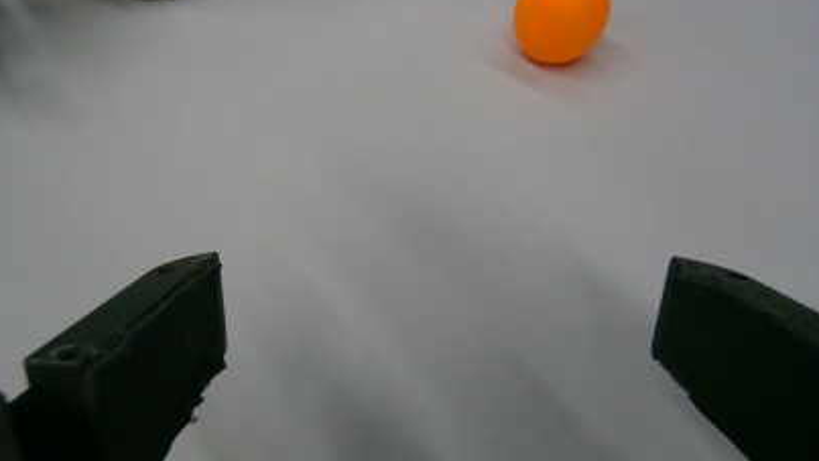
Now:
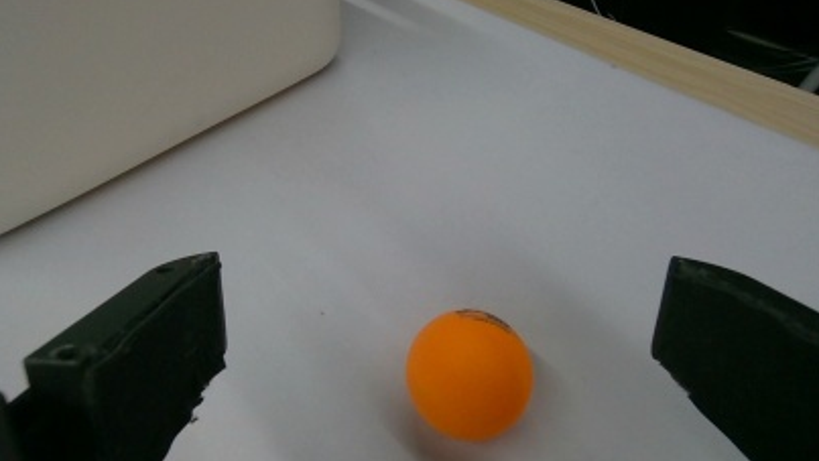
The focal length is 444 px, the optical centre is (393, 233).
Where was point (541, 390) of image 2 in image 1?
[610, 50]
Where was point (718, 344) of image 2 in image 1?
on the gripper
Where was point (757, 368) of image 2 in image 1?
on the gripper
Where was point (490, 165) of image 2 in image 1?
out of view
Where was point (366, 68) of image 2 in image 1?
out of view
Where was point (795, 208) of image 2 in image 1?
out of view
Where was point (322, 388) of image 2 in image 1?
[443, 54]
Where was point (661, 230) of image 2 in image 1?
out of view
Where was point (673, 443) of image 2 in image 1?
[714, 68]
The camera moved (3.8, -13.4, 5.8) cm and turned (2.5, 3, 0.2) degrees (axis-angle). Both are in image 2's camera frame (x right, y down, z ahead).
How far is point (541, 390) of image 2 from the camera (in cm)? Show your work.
Match in image 1: (610, 50)
Lens distortion: small
Corrected for the turn = (610, 50) rotated by (-2.5, -3, -0.2) degrees = (578, 76)
Disparity in y = 76 - 390 = -314 px
Pixels from centre = 76 - 233 = -157 px
Depth = (focal length * move down - pixels from centre * move ahead) / disparity = (444 * (-13.4) - (-157) * 5.8) / (-314) = (-5949.6 - (-910.6)) / (-314) = -5039 / (-314) = 16.0 cm
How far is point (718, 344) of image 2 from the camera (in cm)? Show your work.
Match in image 1: it moves with the camera, so can't triangulate
Estimated depth ~ 7.7 cm
